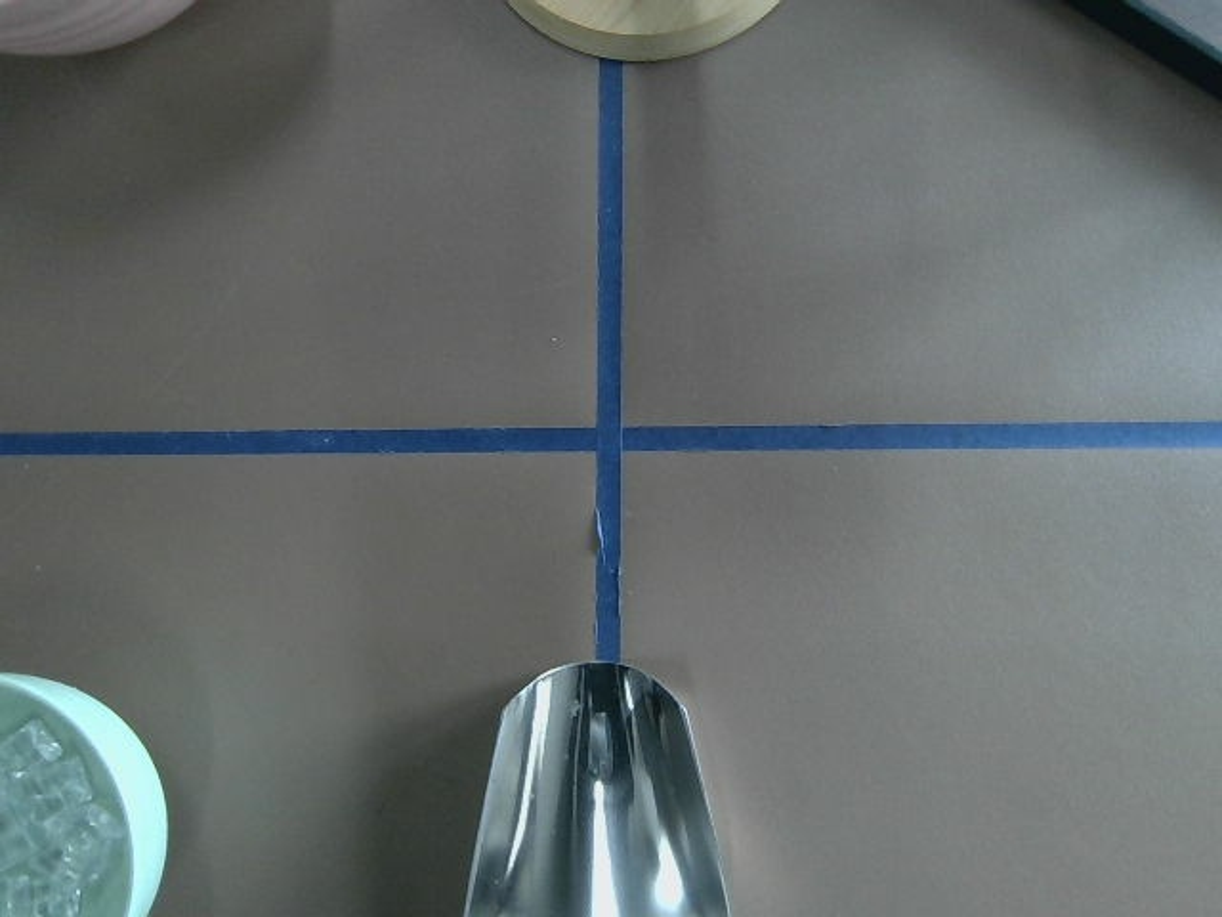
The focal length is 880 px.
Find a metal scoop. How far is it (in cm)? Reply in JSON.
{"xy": [596, 826], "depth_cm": 32.9}
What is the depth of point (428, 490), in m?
0.368
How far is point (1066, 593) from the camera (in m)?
0.345
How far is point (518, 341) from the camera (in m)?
0.368
